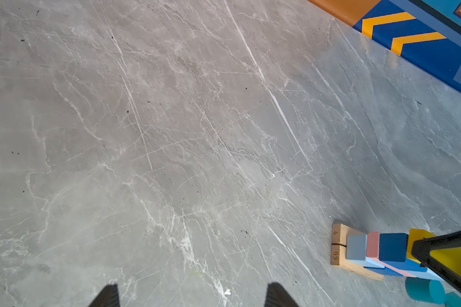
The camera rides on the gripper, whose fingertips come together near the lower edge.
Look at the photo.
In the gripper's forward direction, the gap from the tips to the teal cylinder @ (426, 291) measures 6 in.
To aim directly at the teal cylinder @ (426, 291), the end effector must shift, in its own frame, down.
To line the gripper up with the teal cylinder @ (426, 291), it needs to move 13 in right.
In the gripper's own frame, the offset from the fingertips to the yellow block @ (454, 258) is 11 in right, 5 in down and 5 in forward.
